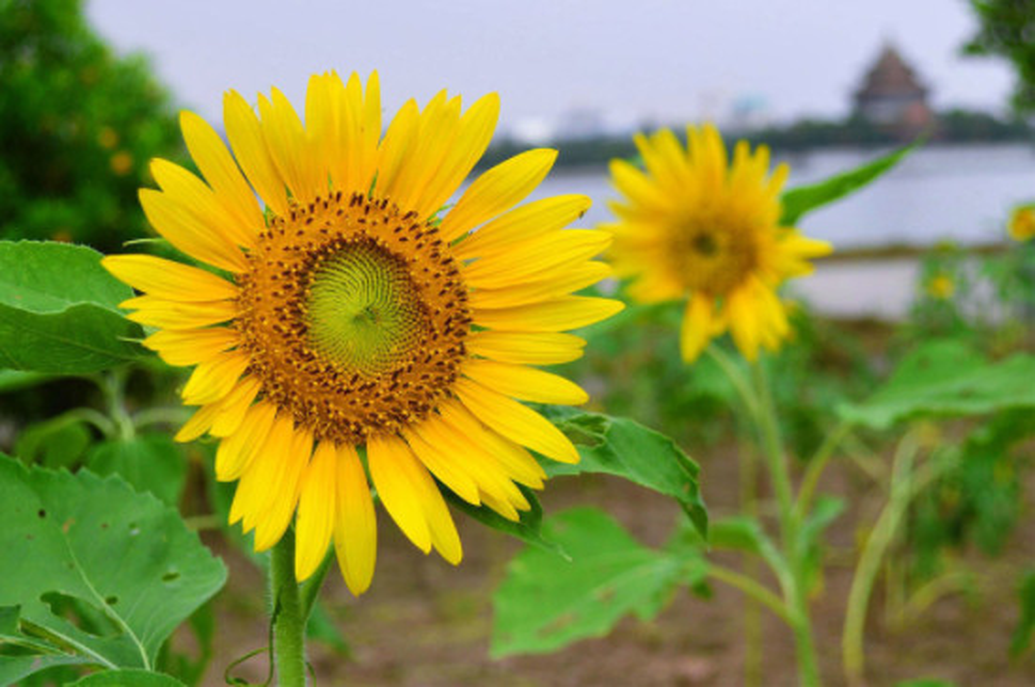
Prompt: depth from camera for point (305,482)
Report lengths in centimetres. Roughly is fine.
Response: ~80 centimetres

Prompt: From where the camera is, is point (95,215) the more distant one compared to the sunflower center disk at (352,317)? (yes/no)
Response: yes

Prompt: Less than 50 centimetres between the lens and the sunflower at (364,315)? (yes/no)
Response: no

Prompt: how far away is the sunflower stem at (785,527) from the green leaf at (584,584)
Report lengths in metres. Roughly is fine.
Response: ~0.18 metres

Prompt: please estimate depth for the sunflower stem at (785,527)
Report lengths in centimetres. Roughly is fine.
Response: ~139 centimetres

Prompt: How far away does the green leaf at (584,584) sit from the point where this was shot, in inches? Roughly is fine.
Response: ~52 inches

